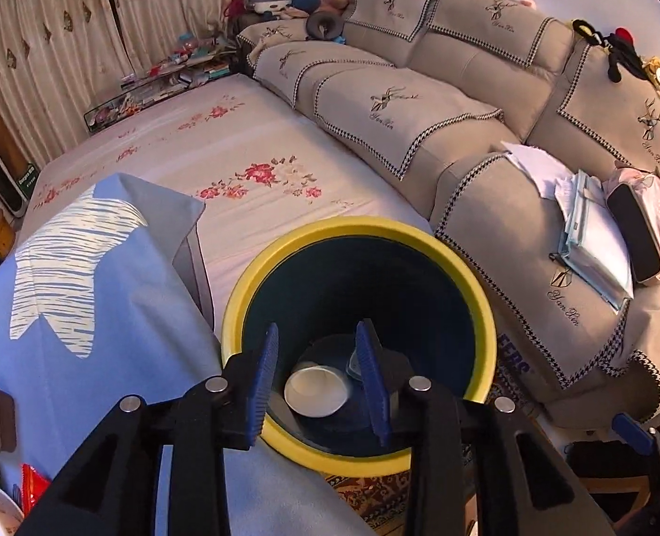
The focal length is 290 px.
| depth of point (137, 268) | 0.192 meters |
| depth at point (329, 303) | 0.374 meters |
| point (261, 215) ↔ point (269, 61) distance | 1.064 meters |
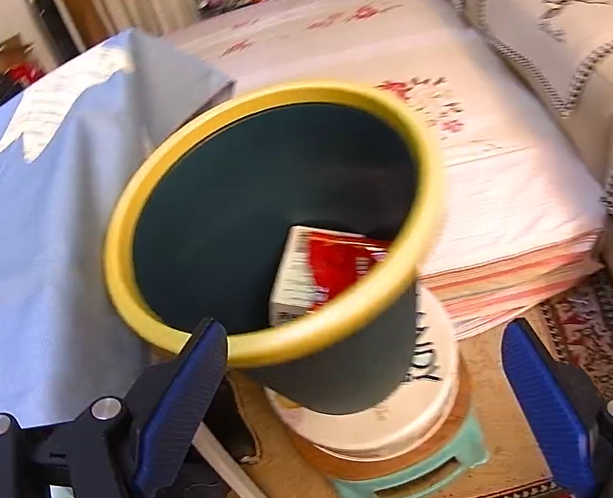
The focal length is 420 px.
| depth of point (440, 203) | 0.212 meters |
| depth at point (575, 153) | 0.774 meters |
| point (575, 153) ↔ point (256, 415) distance | 0.917 meters |
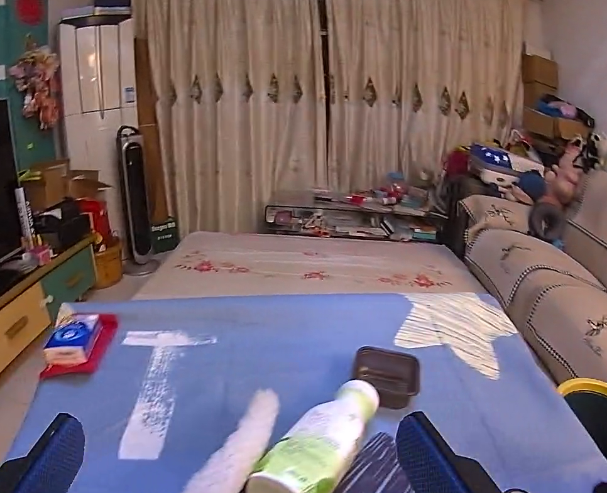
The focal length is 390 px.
| depth of point (252, 320) | 0.486 meters |
| depth at point (43, 8) | 1.816 meters |
| point (252, 320) ↔ point (251, 240) distance | 2.063 meters |
